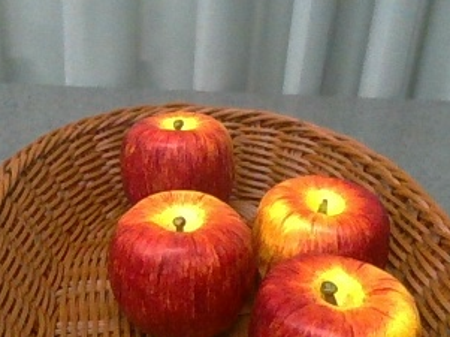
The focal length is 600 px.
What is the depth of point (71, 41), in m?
0.631
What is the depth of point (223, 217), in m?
0.283
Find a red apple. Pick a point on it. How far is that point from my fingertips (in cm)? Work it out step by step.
Where the fingertips would meet: pixel (218, 325), depth: about 10.2 cm
Red apple: pixel (174, 152), depth: about 33.9 cm
Ahead = object depth - fingertip depth = 33.9 - 10.2 = 23.7 cm
Right of the fingertips: about -0.4 cm
Down from the fingertips: about -4.8 cm
Distance = sqrt(ahead^2 + right^2 + down^2) = sqrt(23.7^2 + (-0.4)^2 + (-4.8)^2) = 24.2 cm
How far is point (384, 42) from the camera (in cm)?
62.5
